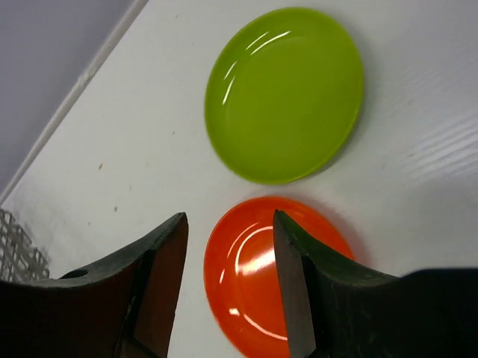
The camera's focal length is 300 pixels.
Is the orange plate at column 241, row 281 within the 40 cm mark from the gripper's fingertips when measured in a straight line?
yep
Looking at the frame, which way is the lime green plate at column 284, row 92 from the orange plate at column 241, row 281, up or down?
up
